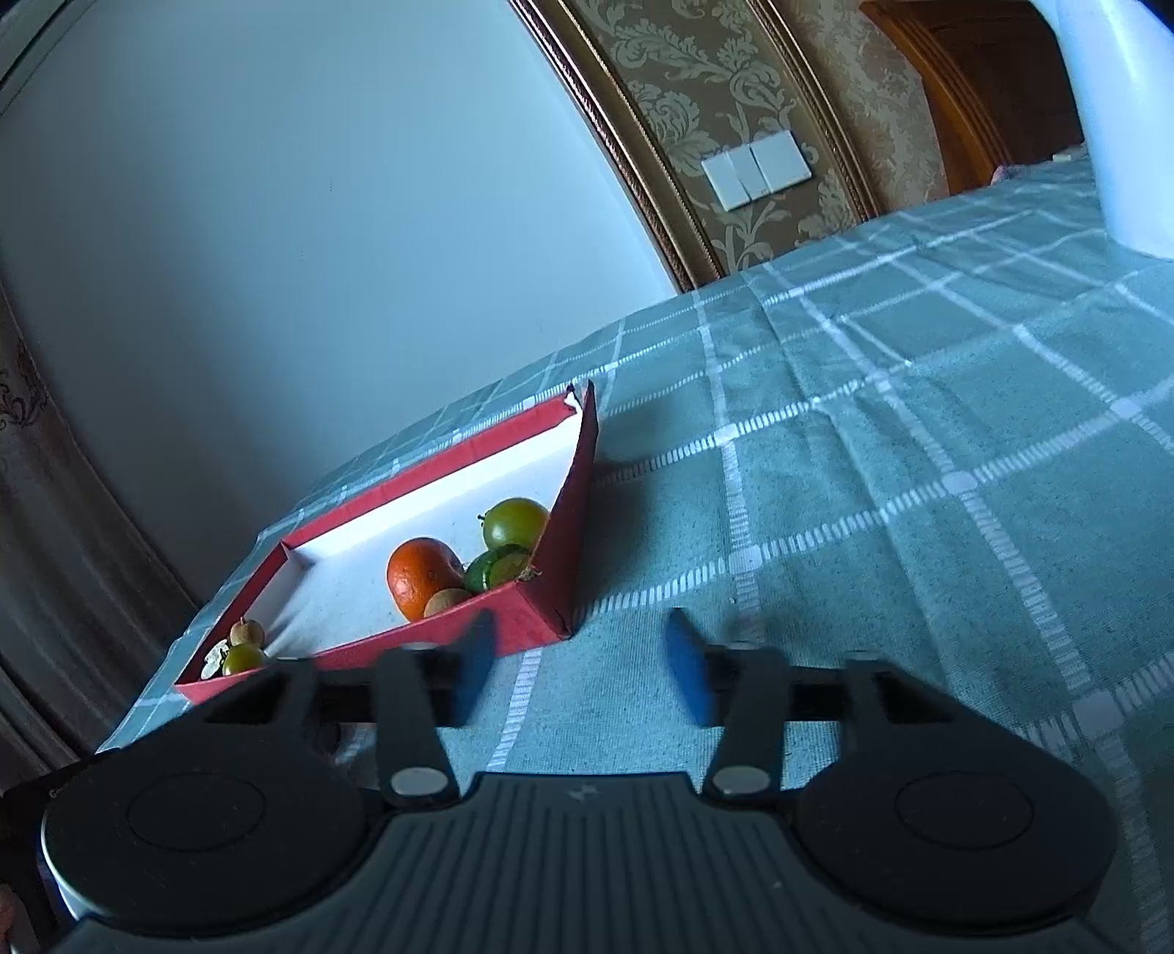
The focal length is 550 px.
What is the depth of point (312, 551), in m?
0.453
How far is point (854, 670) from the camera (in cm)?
8.2
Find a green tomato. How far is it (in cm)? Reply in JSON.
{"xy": [515, 521], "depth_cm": 25.9}
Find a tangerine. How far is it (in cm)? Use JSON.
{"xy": [422, 568], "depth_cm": 24.8}
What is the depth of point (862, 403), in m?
0.245
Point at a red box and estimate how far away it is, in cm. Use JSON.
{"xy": [312, 594], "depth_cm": 39.6}
